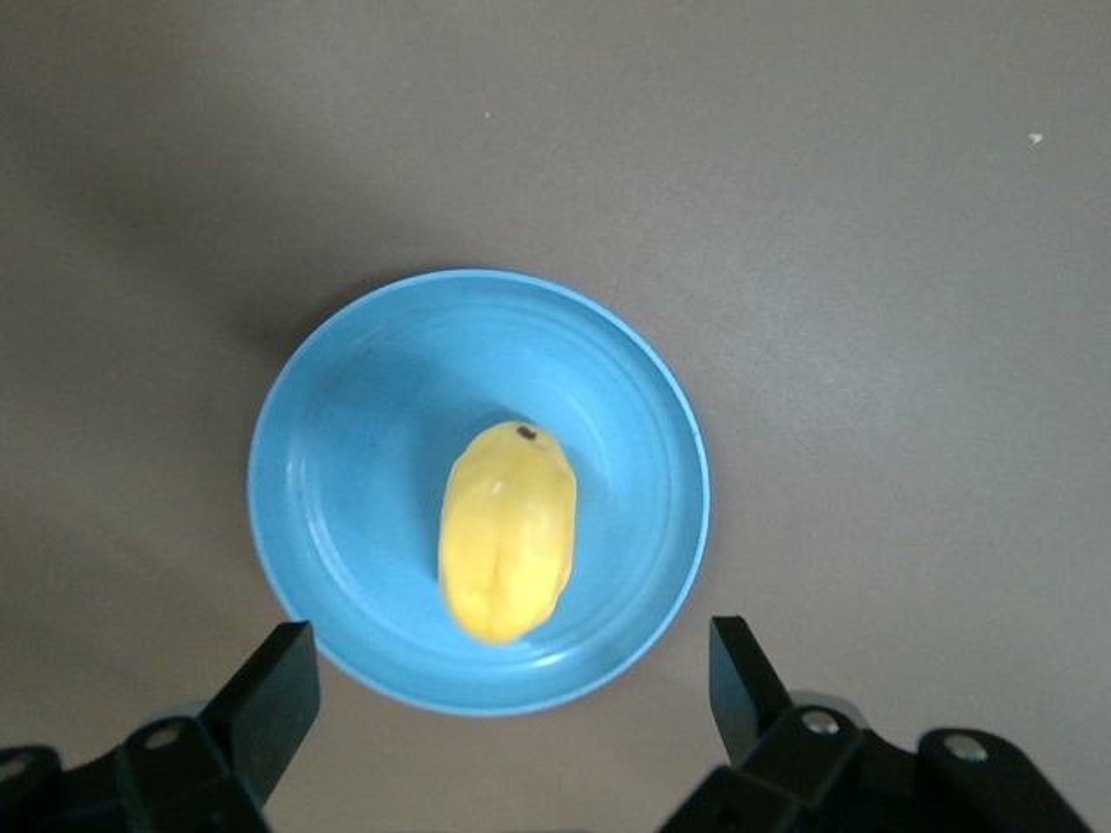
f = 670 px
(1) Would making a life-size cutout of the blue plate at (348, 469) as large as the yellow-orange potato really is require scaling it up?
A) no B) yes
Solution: A)
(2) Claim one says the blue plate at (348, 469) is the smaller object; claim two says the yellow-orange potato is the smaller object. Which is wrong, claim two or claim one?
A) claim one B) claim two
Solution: A)
